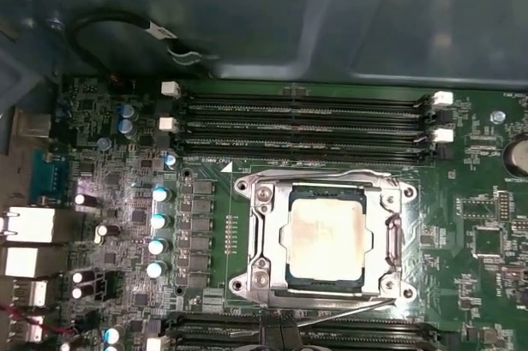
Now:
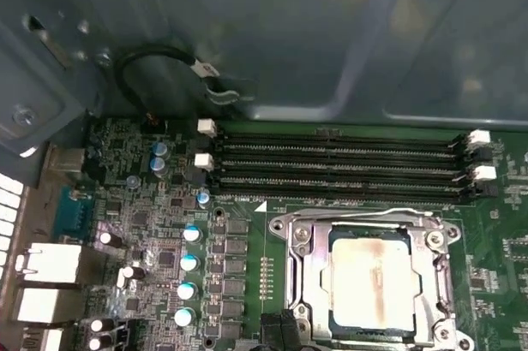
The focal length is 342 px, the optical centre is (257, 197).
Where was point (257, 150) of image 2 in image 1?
[223, 110]
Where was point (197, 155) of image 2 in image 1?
[161, 119]
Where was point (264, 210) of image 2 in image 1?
[230, 170]
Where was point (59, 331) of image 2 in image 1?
[44, 283]
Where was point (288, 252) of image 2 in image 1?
[251, 211]
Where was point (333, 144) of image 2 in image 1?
[299, 104]
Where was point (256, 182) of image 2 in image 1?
[222, 143]
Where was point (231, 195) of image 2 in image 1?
[199, 156]
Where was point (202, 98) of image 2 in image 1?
[166, 57]
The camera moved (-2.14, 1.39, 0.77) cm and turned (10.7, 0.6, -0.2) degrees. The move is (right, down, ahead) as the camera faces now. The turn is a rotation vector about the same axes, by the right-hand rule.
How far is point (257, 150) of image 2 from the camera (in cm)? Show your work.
Same point in image 1: (223, 110)
Lens distortion: small
With the camera's turn undone = (223, 110) rotated by (-10.7, -0.6, 0.2) degrees = (221, 175)
Parallax in x = 221 - 257 = -36 px
Pixels from centre = 221 - 257 = -36 px
Depth = (focal length * move right - pixels from centre * move ahead) / parallax = (342 * (-2.14) - (-36) * 0.77) / (-36) = (-731.88 - (-27.72)) / (-36) = -704.16 / (-36) = 19.6 cm
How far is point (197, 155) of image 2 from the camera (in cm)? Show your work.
Same point in image 1: (161, 119)
Lens distortion: small
With the camera's turn undone = (161, 119) rotated by (-10.7, -0.6, 0.2) degrees = (160, 184)
Parallax in x = 160 - 197 = -37 px
Pixels from centre = 160 - 257 = -97 px
Depth = (focal length * move right - pixels from centre * move ahead) / parallax = (342 * (-2.14) - (-97) * 0.77) / (-37) = (-731.88 - (-74.69)) / (-37) = -657.19 / (-37) = 17.8 cm
